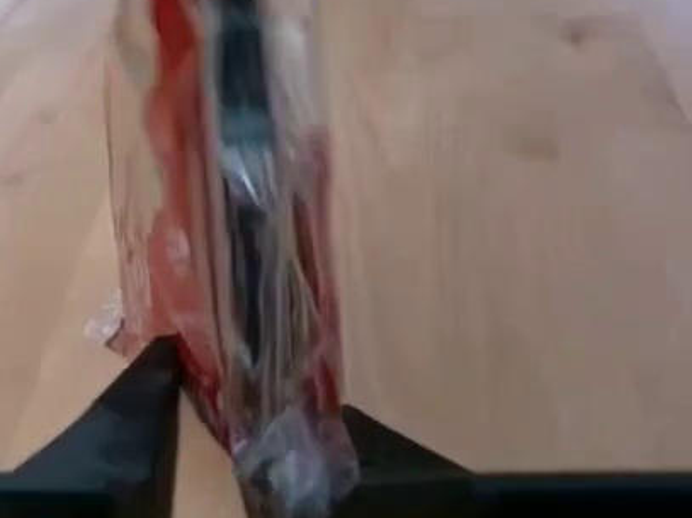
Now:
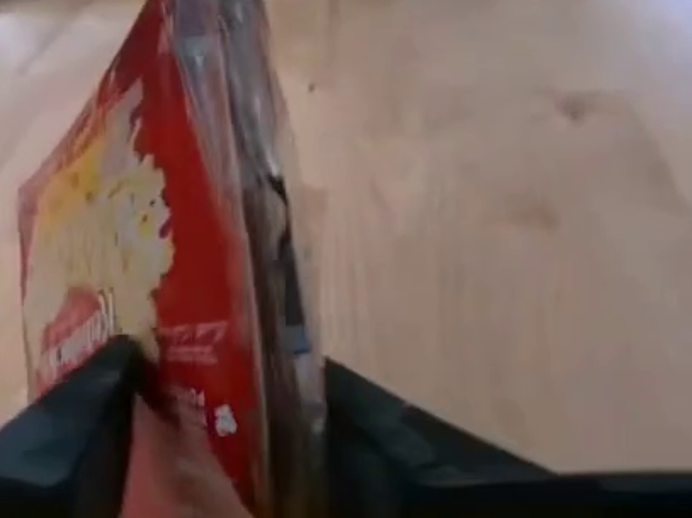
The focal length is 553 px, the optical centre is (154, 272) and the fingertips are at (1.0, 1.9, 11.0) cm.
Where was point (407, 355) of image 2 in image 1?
[401, 288]
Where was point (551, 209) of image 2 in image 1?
[552, 141]
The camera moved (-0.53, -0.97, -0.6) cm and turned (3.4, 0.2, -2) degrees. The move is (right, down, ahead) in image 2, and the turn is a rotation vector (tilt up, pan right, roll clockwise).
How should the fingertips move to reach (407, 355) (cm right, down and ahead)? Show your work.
Same point in image 1: (401, 288)
Lens distortion: small
Without the rotation = (401, 288) rotated by (-3.4, -0.2, 2) degrees = (398, 329)
Shift in y = 329 - 355 = -26 px
Pixels from centre = 329 - 272 = 57 px
Depth = (focal length * move down - pixels from centre * move ahead) / shift = (553 * (-0.97) - 57 * (-0.6)) / (-26) = (-536.41 - (-34.2)) / (-26) = -502.21 / (-26) = 19.3 cm
Right of the camera = (x - centre x) * depth / focal length = (407 - 154) * 19.3 / 553 = 8.8 cm
Down from the camera = (y - centre y) * depth / focal length = (355 - 272) * 19.3 / 553 = 2.9 cm
Offset = (right, down, depth) - fingertips = (8.8, 2.9, 19.3) - (1.0, 1.9, 11.0) = (7.8, 1.0, 8.3) cm
Would the fingertips close on that exact spot? no
